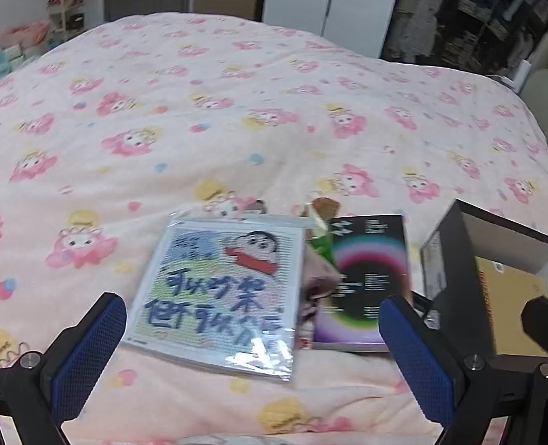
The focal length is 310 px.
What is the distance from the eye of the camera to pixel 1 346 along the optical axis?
0.198 meters

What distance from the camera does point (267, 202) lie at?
0.439 metres

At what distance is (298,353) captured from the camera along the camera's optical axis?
281mm

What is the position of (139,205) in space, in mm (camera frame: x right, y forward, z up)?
(-176, 377, 22)

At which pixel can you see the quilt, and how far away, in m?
(151, 122), 0.475 m

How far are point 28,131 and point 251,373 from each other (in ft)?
1.830

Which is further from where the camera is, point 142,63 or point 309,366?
point 142,63

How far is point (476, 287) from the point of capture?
0.844 ft

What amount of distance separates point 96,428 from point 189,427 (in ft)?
0.274

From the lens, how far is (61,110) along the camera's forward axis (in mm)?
479

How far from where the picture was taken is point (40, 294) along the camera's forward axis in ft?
0.827

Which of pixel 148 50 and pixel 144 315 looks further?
pixel 148 50

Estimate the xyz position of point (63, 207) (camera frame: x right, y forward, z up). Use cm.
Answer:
(-27.4, 33.4, 1.7)

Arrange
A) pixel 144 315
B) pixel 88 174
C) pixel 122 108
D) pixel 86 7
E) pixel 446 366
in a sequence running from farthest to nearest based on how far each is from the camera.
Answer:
pixel 86 7, pixel 122 108, pixel 88 174, pixel 144 315, pixel 446 366

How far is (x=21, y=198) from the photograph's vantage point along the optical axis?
0.323m

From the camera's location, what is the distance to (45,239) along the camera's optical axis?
297 millimetres

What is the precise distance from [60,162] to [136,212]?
17.0 centimetres

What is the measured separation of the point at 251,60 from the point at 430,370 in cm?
81.3
